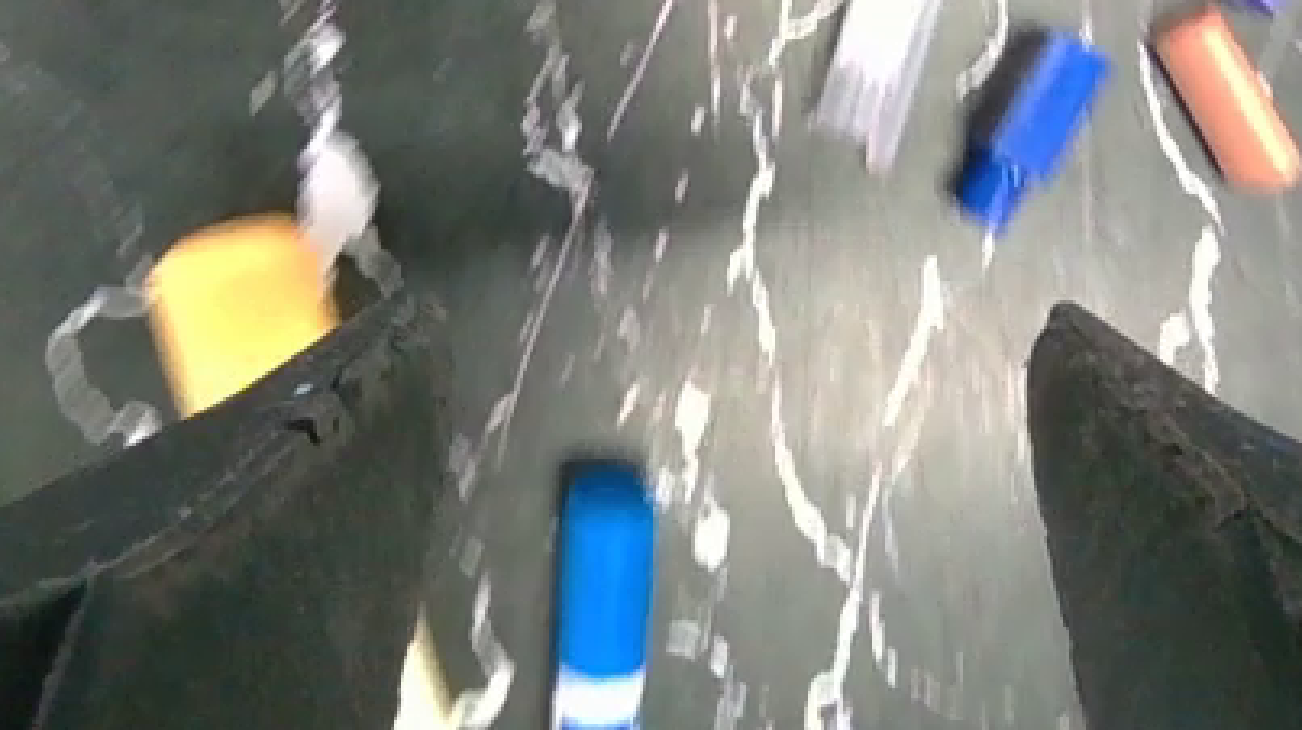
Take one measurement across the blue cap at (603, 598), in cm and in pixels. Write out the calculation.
Actual span ≈ 3.4 cm
Endpoints: (600, 677), (609, 464)
Span in the image = sqrt((609 - 600)^2 + (677 - 464)^2) = 213 px
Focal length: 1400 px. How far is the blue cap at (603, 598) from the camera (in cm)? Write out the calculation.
Depth = focal length * actual span / span in the image = 1400 * 3.4 / 213 = 22.3 cm
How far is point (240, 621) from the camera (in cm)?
9.0
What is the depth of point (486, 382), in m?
0.232
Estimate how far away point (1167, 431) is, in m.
0.103
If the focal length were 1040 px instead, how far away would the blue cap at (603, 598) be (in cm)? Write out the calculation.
Depth = focal length * actual span / span in the image = 1040 * 3.4 / 213 = 16.6 cm
